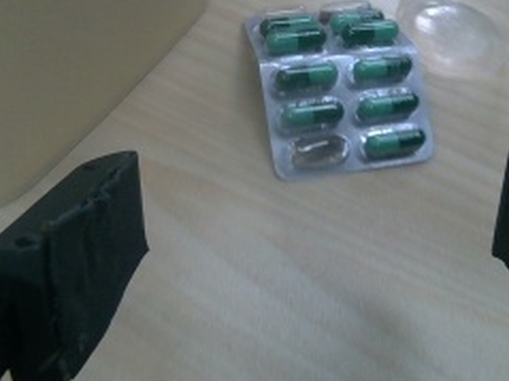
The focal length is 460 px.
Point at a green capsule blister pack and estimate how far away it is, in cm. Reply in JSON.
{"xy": [346, 105], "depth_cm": 15.8}
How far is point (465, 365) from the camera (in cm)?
13.0
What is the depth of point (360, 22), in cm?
16.6
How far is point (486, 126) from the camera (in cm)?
17.3
